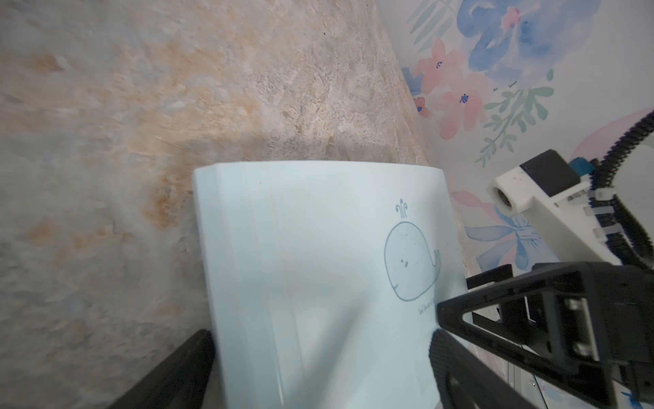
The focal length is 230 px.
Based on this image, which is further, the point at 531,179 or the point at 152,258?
the point at 531,179

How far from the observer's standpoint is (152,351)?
84 millimetres

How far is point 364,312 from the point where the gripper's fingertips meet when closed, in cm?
3.5

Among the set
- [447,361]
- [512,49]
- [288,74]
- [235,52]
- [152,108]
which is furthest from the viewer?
[512,49]

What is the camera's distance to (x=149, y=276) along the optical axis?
89 millimetres

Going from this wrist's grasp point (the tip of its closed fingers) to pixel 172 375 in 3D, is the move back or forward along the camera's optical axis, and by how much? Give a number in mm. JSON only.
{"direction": "back", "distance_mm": 27}

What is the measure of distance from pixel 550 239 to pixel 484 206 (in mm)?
257

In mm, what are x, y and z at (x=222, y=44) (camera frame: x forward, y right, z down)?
(141, -62, -95)

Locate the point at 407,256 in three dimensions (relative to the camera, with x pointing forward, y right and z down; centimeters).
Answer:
(15.8, 5.9, 3.1)

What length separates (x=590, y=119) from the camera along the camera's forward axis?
0.305 meters

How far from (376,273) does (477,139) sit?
368mm

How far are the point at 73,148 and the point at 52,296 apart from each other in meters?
0.049

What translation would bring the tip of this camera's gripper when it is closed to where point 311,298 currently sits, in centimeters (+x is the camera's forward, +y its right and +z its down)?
(0.4, -0.5, -1.4)

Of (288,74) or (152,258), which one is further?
(288,74)

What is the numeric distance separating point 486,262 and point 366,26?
447 mm

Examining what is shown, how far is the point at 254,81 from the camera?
152mm

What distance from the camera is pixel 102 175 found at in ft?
0.288

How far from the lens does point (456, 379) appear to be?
0.077 metres

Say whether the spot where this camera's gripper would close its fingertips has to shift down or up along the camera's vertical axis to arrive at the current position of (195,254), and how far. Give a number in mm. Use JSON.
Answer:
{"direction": "up", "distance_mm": 31}

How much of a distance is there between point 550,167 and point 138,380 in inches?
10.82

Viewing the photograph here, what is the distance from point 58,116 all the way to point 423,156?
0.360 m

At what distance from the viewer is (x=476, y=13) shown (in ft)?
1.078

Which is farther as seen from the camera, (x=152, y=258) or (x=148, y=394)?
(x=152, y=258)

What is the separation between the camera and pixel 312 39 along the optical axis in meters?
0.210

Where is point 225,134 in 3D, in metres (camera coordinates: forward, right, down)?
(0.128, -0.054, -0.039)

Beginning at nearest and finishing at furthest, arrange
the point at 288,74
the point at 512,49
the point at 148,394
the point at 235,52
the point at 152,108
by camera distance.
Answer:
1. the point at 148,394
2. the point at 152,108
3. the point at 235,52
4. the point at 288,74
5. the point at 512,49

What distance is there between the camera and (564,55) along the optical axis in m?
0.296
